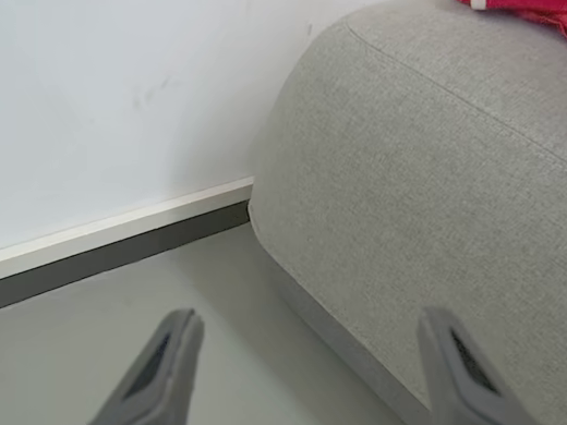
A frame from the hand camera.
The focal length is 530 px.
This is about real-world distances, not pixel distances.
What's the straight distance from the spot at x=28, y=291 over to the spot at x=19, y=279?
0.023 m.

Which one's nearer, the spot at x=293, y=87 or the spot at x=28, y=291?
The spot at x=293, y=87.

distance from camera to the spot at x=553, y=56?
0.400 m.

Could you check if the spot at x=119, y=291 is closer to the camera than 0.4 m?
No.

